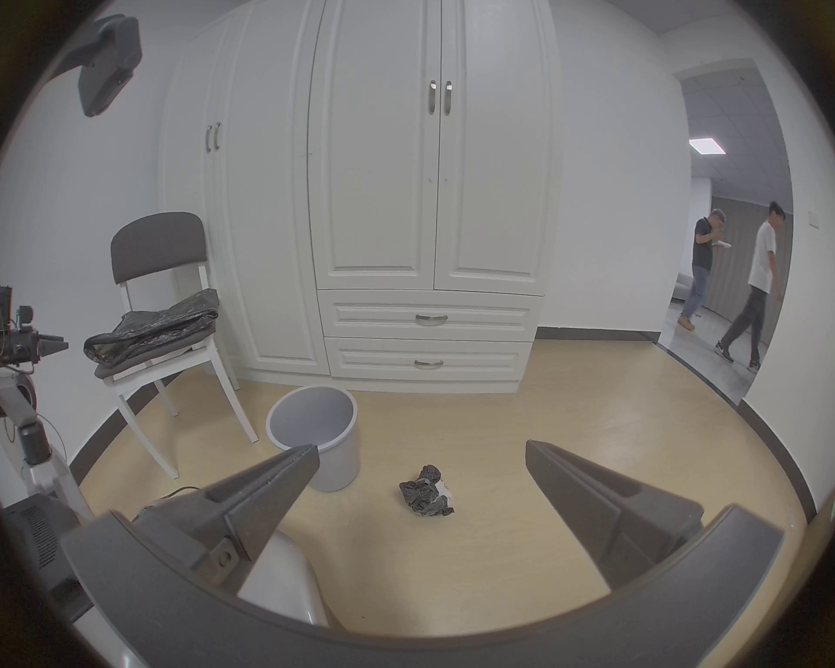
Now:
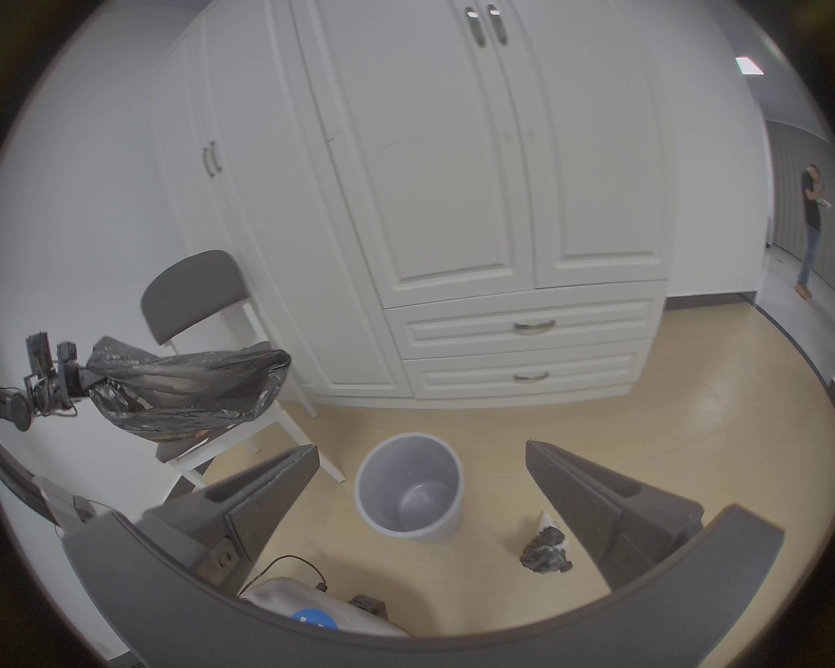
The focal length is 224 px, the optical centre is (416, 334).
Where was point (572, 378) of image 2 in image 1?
[463, 369]
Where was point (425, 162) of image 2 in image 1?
[370, 186]
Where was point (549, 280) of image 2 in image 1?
[444, 284]
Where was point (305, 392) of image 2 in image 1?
[234, 364]
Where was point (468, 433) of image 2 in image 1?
[373, 409]
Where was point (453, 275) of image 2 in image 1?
[374, 270]
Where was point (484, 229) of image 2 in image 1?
[400, 240]
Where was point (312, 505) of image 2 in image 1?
[224, 461]
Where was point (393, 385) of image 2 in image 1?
[314, 362]
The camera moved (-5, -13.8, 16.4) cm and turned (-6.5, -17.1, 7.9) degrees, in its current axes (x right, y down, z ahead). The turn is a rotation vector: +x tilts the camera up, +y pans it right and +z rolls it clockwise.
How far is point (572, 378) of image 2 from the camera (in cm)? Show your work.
Match in image 1: (463, 369)
Lens distortion: too large to triangulate
Depth ≈ 62.2 cm
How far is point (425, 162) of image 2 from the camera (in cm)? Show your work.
Match in image 1: (370, 186)
Lens distortion: too large to triangulate
Depth ≈ 39.4 cm
